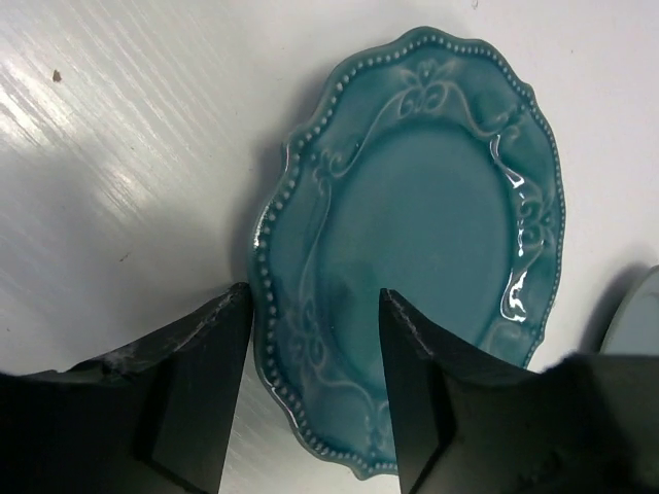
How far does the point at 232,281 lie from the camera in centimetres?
15.1

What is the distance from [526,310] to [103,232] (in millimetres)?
225

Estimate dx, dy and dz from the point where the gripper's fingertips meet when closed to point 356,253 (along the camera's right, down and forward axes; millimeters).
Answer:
(18, -15, 27)

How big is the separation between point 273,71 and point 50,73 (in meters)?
0.070

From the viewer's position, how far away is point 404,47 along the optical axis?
0.157 meters

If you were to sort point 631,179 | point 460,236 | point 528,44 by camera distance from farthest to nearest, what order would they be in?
point 631,179 > point 528,44 > point 460,236

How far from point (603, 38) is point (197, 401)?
35.1 cm

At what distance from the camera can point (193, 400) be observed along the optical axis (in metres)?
0.092

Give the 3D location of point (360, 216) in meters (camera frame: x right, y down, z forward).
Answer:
(0.014, -0.015, 0.175)

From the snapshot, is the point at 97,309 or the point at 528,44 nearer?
the point at 97,309

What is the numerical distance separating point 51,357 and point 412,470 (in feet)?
0.358

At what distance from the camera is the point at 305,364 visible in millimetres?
154

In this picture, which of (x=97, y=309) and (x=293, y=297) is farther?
(x=293, y=297)

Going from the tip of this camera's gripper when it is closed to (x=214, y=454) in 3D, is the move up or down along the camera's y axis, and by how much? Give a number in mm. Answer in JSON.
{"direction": "down", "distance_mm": 39}

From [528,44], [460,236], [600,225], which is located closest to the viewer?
[460,236]

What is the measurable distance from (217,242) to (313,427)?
80 millimetres

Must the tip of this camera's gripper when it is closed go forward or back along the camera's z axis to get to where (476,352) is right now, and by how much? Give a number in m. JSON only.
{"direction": "back", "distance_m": 0.063}

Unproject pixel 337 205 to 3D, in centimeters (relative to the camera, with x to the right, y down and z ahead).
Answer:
(0.3, -1.9, 16.6)

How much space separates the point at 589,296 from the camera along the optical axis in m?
0.328

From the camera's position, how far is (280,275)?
0.464 ft

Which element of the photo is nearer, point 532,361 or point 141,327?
point 141,327

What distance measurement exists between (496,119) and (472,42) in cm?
4.2

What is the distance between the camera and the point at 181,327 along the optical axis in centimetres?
10.0

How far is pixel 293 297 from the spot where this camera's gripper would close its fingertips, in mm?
7

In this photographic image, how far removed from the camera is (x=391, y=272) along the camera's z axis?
0.191 meters

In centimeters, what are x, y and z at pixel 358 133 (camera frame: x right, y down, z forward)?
(1.2, -4.6, 15.9)

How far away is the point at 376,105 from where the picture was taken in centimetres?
15.9
